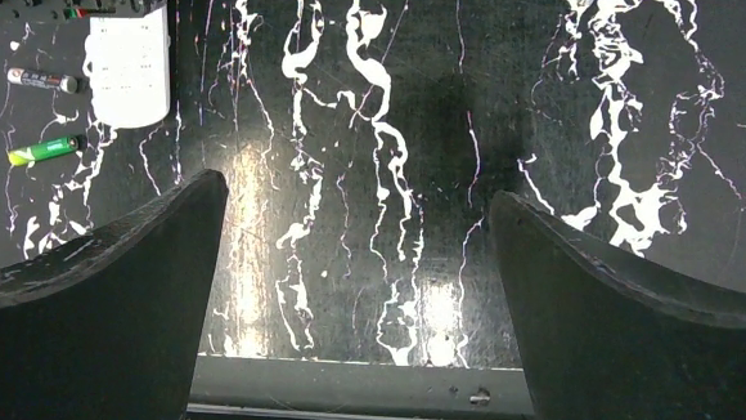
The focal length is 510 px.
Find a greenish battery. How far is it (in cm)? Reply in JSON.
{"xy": [46, 148], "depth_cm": 31.3}
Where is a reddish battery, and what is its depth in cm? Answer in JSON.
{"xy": [43, 79], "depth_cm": 31.3}
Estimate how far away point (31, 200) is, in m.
0.325
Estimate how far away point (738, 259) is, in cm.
27.2
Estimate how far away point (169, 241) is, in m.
0.111
